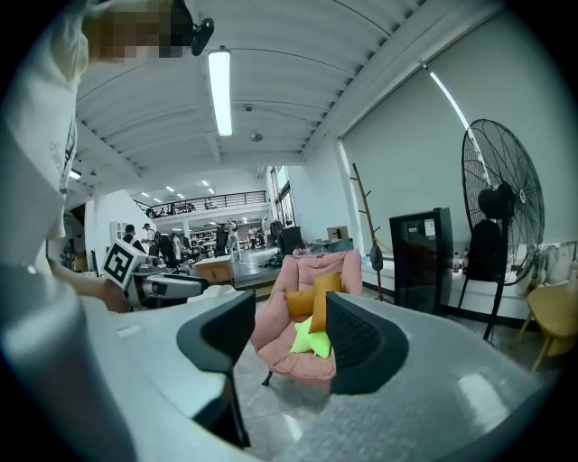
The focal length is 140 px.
Tell me if the surface at (x=254, y=153) is beyond 4 metres from the camera. True or false? false
Tell me the distance from the viewpoint to the surface at (x=365, y=293). (Unit: m) Roughly is fine. Just the number. 1.7
Could you check if the star pillow near (x=312, y=340) is closer to the camera than 1.4 metres? True or false? true
Give me the direct distance from the surface at (x=310, y=295) to the star pillow near (x=312, y=340). (Unit: m) Roughly is fine. Just the number. 0.3
Need depth of the surface at (x=310, y=295) from the camera. (Unit: m) Roughly is fine. Just the number. 0.9
